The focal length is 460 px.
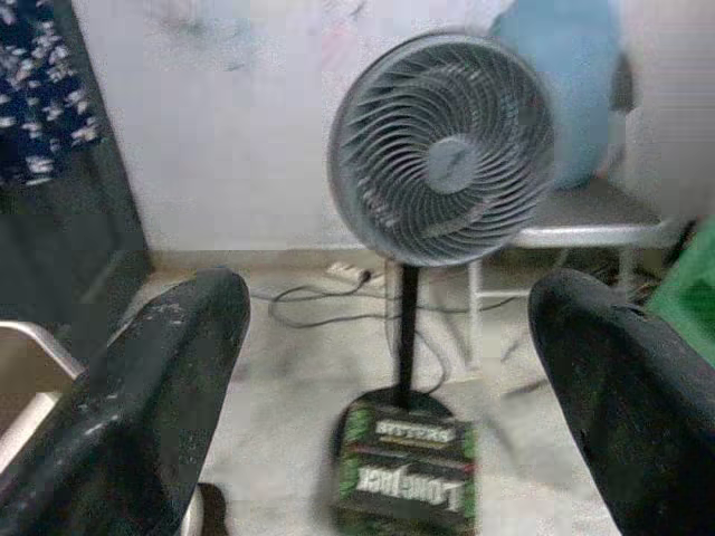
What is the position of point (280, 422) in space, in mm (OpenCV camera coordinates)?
(-177, 334, 991)

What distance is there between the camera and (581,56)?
1.039 m

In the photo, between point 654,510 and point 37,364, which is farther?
point 37,364

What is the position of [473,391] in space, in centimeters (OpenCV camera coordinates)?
(26.3, 29.0, 108.0)

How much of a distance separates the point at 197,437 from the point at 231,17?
1222 millimetres

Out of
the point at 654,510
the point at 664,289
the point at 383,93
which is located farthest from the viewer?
the point at 664,289

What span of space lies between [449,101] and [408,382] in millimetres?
537

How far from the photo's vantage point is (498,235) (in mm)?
548

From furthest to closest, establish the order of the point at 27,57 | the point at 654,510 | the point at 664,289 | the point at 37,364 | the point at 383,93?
the point at 664,289
the point at 27,57
the point at 383,93
the point at 37,364
the point at 654,510

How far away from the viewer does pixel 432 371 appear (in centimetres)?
112.9

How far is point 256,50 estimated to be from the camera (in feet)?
3.691

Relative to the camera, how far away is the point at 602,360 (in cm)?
7.4

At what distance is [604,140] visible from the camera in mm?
1117

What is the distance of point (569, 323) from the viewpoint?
0.085 metres

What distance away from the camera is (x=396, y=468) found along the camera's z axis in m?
0.770

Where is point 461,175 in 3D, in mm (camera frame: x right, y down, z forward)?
(112, -105, 509)

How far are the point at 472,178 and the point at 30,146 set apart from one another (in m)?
0.697

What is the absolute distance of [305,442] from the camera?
0.956 m

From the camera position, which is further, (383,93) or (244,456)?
(244,456)

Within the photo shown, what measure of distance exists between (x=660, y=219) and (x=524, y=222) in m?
0.642

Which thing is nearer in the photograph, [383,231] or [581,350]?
[581,350]

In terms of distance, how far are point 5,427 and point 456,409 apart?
0.939 meters

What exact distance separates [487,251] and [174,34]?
97.7 cm
